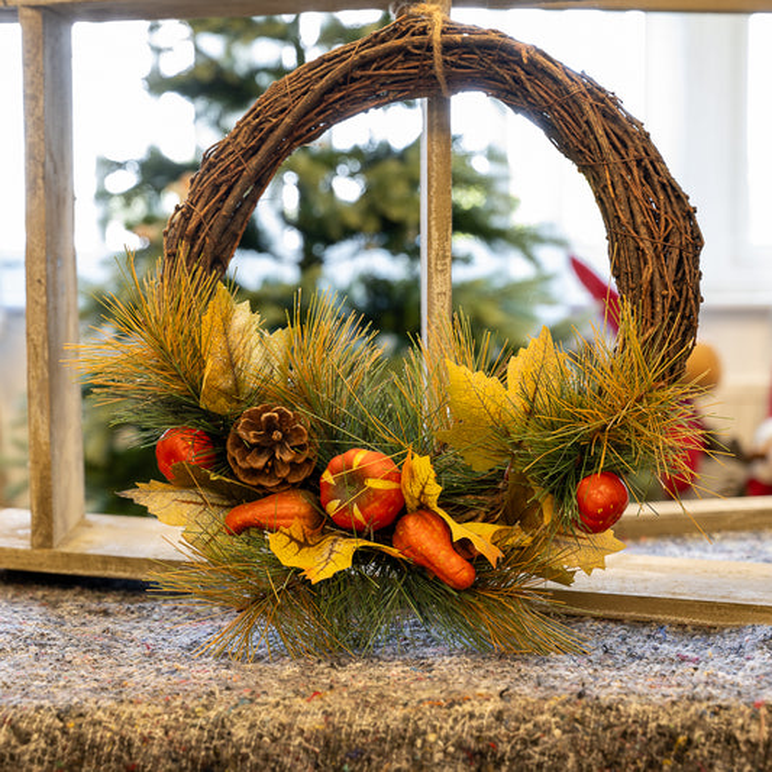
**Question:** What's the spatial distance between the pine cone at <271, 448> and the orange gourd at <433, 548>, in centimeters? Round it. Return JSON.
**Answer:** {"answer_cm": 11}

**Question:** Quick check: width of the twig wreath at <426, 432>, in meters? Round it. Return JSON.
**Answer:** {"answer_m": 0.33}

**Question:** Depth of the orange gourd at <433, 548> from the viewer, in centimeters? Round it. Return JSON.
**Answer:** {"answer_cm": 71}

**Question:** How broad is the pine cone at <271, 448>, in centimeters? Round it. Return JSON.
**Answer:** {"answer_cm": 5}

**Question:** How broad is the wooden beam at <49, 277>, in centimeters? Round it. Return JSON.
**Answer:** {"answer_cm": 3}

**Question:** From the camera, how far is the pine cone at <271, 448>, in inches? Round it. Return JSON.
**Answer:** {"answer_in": 28}

